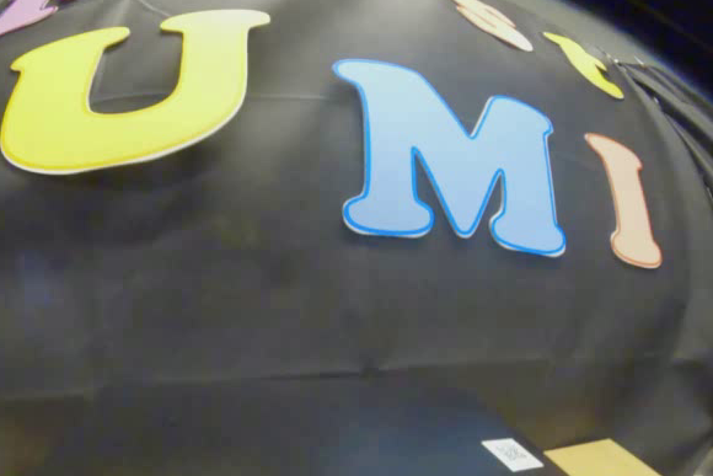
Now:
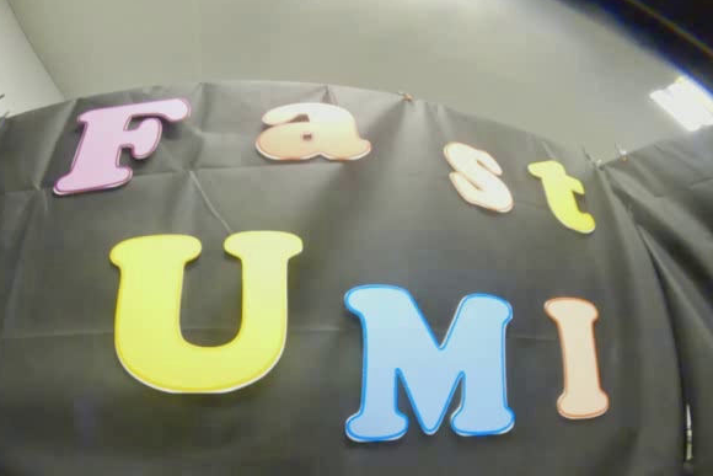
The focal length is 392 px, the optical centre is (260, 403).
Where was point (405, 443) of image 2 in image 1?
[429, 246]
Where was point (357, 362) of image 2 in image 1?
[355, 135]
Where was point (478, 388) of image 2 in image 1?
[521, 194]
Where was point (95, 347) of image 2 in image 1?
out of view
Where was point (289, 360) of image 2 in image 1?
[253, 132]
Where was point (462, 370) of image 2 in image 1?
[501, 168]
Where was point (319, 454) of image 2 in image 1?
[303, 253]
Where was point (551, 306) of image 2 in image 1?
[592, 139]
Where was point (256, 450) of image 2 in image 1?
[202, 248]
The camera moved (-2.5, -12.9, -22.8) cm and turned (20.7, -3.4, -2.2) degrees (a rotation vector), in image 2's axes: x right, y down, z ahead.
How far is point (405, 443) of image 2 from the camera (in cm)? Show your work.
Same point in image 1: (429, 246)
Lens distortion: too large to triangulate
Depth ~ 66.1 cm
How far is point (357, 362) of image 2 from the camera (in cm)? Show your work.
Same point in image 1: (355, 135)
Lens distortion: too large to triangulate
Depth ~ 66.1 cm
